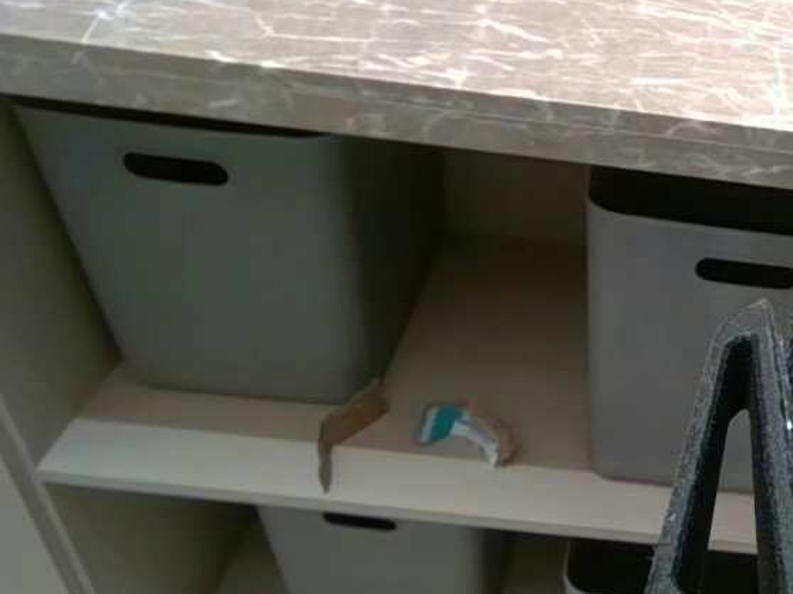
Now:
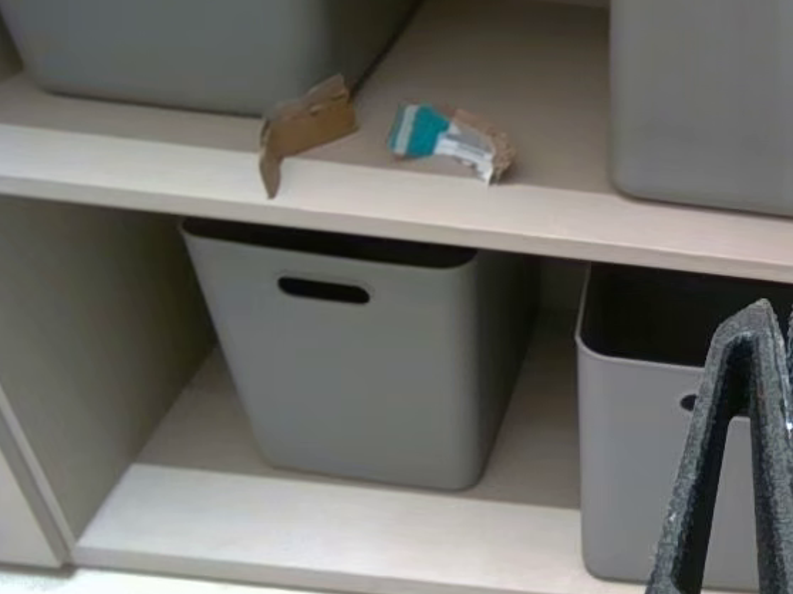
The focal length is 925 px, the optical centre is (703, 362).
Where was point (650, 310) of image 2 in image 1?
hidden
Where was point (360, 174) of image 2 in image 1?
[392, 459]
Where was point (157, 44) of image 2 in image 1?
[234, 360]
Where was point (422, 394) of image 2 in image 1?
[437, 589]
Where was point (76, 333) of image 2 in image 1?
[154, 546]
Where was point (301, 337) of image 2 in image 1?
[340, 551]
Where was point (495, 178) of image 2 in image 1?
[499, 462]
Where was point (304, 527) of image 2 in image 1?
out of view
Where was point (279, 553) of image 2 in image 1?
out of view
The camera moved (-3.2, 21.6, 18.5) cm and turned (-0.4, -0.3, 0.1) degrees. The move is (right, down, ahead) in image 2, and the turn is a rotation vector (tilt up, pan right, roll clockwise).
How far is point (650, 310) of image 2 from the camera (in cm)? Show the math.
Match in image 1: hidden, so can't triangulate
Depth ≈ 85.9 cm
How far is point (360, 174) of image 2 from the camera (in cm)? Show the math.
Match in image 1: (392, 459)
Lens distortion: small
With the camera's turn undone = (392, 459) rotated by (0.4, 0.3, -0.1) degrees = (398, 453)
Disparity in y = 453 - 174 = 279 px
Pixels from centre = 453 - 362 = 91 px
Depth = (focal length · move down - pixels from centre · move ahead) / disparity = (925 · 21.6 - 91 · 18.5) / 279 = (19980 - 1683.5) / 279 = 18296.5 / 279 = 65.6 cm
